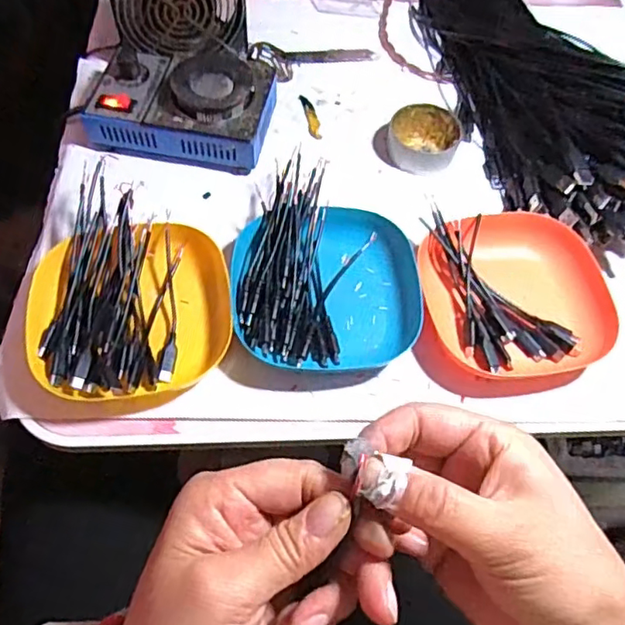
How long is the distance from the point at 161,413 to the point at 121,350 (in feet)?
0.179

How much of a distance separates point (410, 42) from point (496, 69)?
113mm

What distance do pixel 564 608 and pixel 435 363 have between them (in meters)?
0.229

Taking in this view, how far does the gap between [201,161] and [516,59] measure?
29.7 centimetres

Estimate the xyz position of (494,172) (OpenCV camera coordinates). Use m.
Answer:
(0.164, -0.126, 0.529)

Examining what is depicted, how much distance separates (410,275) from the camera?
1.451ft

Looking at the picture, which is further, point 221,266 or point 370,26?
point 370,26

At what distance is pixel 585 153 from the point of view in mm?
475

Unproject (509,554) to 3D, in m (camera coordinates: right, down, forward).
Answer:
(0.071, 0.088, 0.211)

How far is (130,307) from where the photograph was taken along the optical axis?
434 millimetres

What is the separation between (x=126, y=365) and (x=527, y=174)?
0.359 meters

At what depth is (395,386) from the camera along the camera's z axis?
425 mm

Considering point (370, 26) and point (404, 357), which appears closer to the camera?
point (404, 357)

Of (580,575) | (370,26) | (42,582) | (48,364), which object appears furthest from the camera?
(370,26)

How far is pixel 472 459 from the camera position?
244mm

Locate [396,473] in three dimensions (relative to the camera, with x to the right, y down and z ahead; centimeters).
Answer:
(3.2, 6.0, 21.9)

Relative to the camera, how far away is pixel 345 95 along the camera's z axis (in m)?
0.574

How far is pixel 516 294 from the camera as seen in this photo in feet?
1.526

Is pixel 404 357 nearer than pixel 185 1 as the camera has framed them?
Yes

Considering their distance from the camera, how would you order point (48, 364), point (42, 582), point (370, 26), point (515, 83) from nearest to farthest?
point (48, 364)
point (42, 582)
point (515, 83)
point (370, 26)

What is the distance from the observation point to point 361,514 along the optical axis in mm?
223

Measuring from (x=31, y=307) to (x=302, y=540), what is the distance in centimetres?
28.8

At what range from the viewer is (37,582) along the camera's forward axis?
471mm
